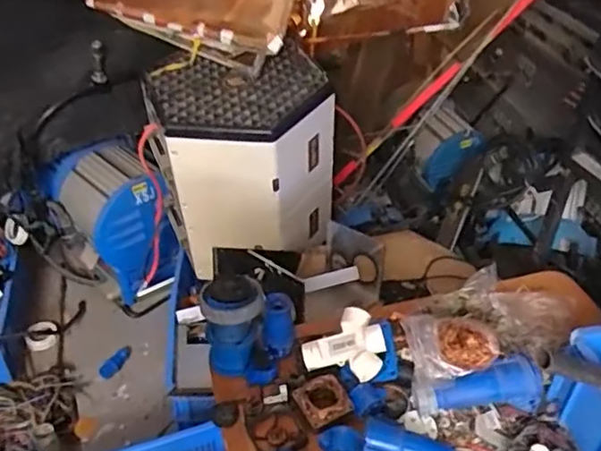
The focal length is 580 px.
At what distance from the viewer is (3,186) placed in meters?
1.731

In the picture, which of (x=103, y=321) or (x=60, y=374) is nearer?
(x=60, y=374)

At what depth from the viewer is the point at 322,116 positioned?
61.32 inches

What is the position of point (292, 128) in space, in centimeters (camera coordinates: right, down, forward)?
(-1.9, -24.4, 145.0)

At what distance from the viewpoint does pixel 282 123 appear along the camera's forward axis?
4.637 feet

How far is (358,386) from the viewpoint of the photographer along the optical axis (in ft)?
3.273

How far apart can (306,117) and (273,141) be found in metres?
0.130

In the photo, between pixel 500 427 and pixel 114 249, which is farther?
pixel 114 249

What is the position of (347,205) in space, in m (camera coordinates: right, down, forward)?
(0.170, -0.073, 2.086)

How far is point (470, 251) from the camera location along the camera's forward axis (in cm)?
204.1

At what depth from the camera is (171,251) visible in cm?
195.6

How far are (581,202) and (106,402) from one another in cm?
168.0

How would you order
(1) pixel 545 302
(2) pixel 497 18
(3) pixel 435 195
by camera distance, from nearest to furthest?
(1) pixel 545 302 → (2) pixel 497 18 → (3) pixel 435 195

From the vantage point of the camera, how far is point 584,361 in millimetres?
811

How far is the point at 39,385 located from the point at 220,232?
78.1cm

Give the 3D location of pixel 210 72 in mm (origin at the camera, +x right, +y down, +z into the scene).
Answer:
(-242, -411, 1553)

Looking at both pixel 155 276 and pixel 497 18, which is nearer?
pixel 497 18

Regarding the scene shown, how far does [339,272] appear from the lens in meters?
1.635

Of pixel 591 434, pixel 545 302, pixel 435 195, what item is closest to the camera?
pixel 591 434

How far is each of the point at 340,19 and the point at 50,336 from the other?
1384mm

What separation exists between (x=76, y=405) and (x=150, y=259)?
51.7 cm

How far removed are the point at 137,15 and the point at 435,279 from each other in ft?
3.683

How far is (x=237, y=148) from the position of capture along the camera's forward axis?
55.28 inches
